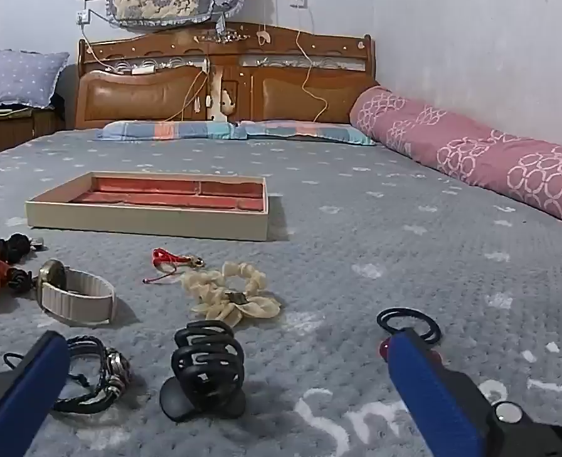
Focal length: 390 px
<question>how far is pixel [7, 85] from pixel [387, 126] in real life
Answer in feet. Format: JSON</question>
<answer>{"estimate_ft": 6.6}</answer>
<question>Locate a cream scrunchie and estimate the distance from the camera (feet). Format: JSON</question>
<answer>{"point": [233, 295], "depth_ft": 1.0}</answer>
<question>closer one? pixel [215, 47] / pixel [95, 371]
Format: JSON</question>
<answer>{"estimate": "pixel [95, 371]"}</answer>
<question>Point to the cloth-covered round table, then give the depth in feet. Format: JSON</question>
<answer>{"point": null, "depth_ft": null}</answer>
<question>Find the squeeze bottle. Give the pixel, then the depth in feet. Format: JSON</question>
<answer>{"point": null, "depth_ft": null}</answer>
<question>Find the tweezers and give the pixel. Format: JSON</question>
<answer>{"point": null}</answer>
